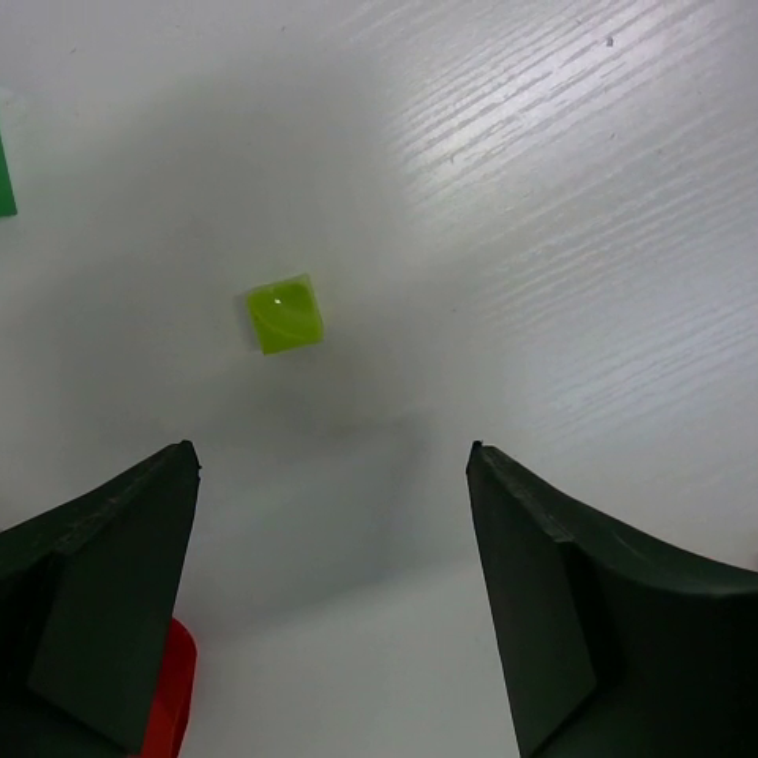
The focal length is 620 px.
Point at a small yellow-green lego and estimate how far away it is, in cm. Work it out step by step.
Position in the image: (283, 307)
Opposite edges: (252, 325), (316, 306)
Size in the image = √((316 - 252)² + (325 - 306)²) = 67 px
Real size ≈ 1.7 cm
Distance from the camera = focal length × real size / size in the image = 620 × 1.7 / 67 = 15.7 cm
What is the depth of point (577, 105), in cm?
15.1
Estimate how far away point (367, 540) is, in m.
0.192
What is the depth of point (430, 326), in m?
0.169
